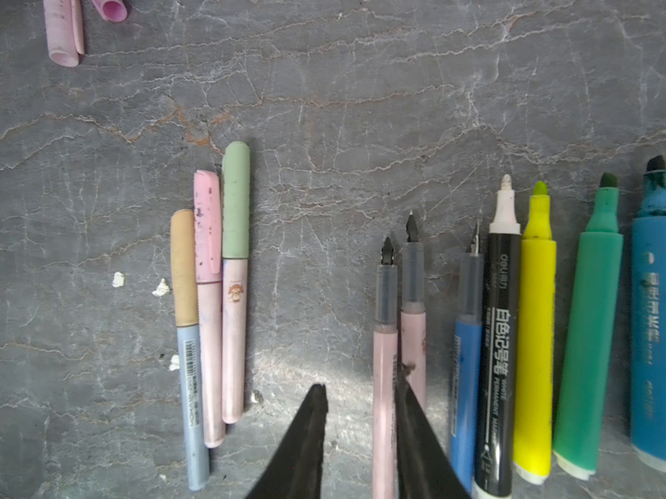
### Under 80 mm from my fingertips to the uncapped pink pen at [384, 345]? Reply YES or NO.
YES

